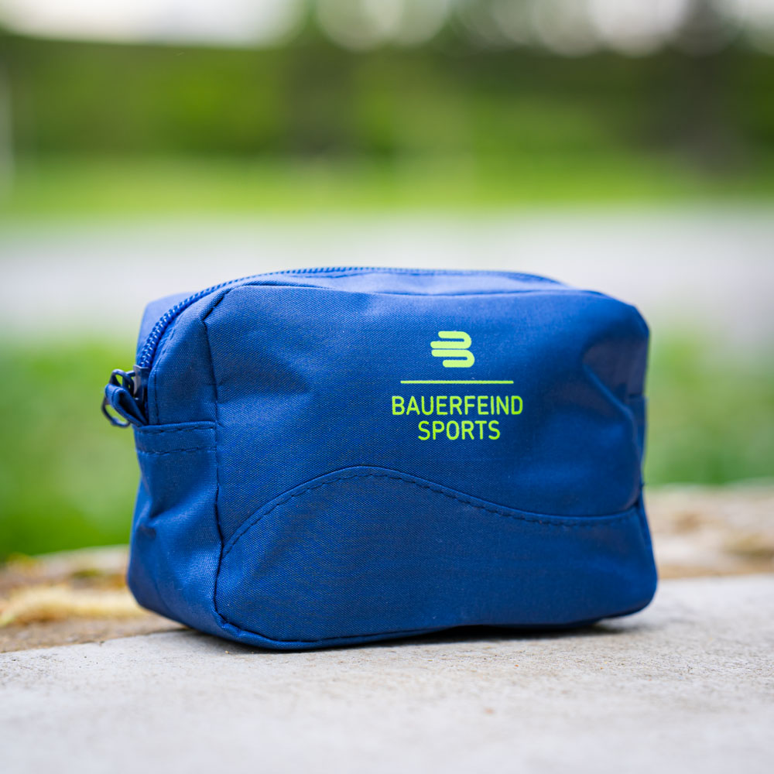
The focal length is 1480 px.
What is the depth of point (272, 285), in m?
0.53
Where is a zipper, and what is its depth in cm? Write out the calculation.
Pixel: (136, 381)
Opposite edges: (105, 387), (529, 275)
Size in pixels = sqrt((529 - 105)**2 + (387 - 275)**2) = 439 px
True size ~ 16.0 cm
Depth = focal length * true size / size in pixels = 1480 * 16.0 / 439 = 53.9 cm
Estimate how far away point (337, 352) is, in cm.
52.5
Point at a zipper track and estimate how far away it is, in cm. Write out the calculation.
Pixel: (200, 294)
Opposite edges: (148, 334), (544, 279)
Size in pixels = sqrt((544 - 148)**2 + (334 - 279)**2) = 400 px
True size ~ 14.6 cm
Depth = focal length * true size / size in pixels = 1480 * 14.6 / 400 = 54.0 cm
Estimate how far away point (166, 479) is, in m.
0.54
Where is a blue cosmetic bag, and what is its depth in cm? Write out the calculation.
Pixel: (386, 454)
Opposite edges: (138, 458), (642, 450)
Size in pixels = sqrt((642 - 138)**2 + (458 - 450)**2) = 504 px
True size ~ 18.1 cm
Depth = focal length * true size / size in pixels = 1480 * 18.1 / 504 = 53.2 cm
